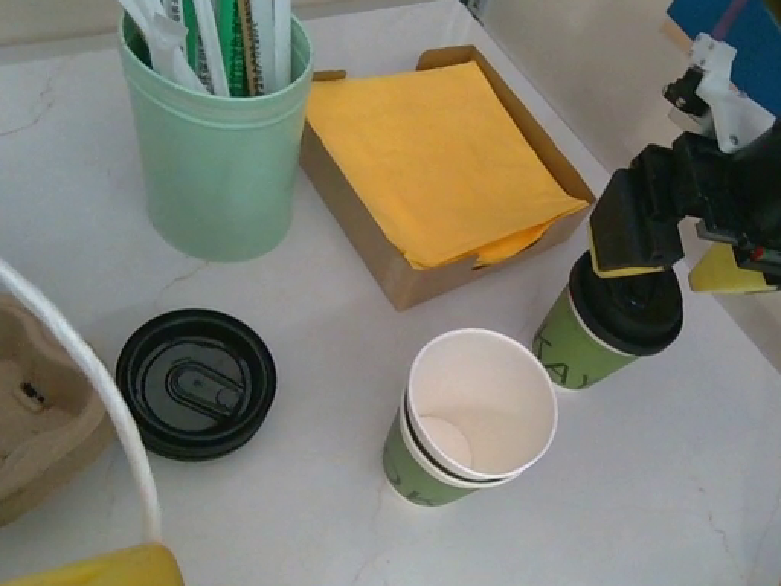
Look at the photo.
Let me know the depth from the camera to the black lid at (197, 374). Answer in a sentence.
The black lid at (197, 374) appears at a camera distance of 0.375 meters.
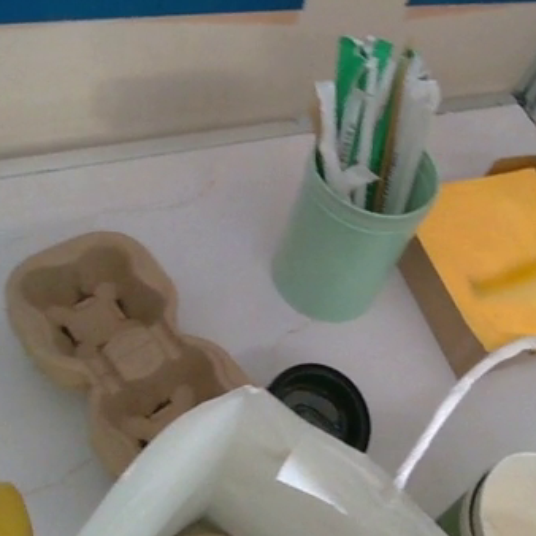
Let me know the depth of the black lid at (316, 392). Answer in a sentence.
The black lid at (316, 392) appears at a camera distance of 0.502 meters.
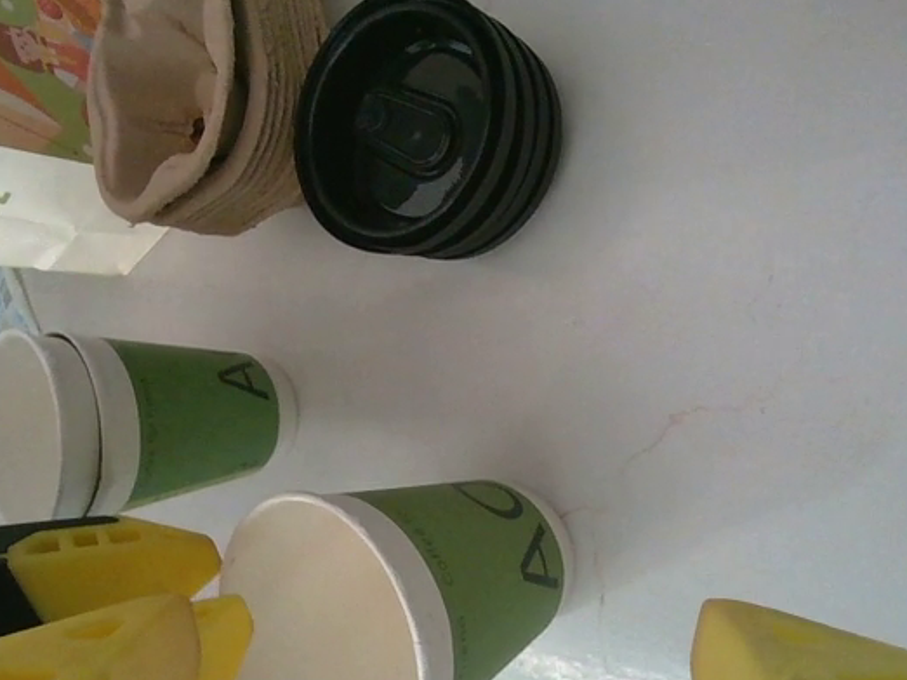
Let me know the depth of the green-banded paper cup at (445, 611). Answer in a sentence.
The green-banded paper cup at (445, 611) appears at a camera distance of 0.183 meters.
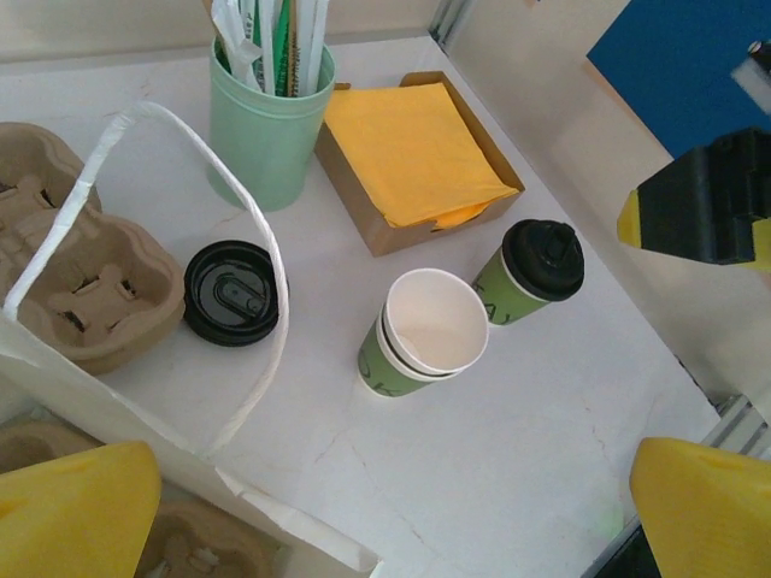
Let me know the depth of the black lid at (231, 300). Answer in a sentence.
The black lid at (231, 300) appears at a camera distance of 0.419 meters.
